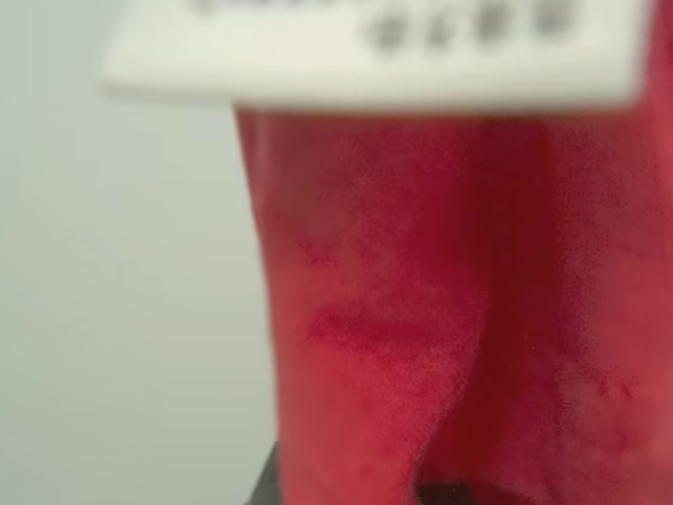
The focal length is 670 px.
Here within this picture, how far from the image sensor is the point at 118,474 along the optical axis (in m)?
0.597

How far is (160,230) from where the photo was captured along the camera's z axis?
0.614 m

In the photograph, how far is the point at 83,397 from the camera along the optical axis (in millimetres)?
578

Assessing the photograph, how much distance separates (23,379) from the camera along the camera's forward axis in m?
0.558

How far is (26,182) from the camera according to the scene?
0.549 m

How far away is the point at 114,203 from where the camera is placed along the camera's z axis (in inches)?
23.17

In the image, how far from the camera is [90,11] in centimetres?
54.2

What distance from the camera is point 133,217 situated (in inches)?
23.68

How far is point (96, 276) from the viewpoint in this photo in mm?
583
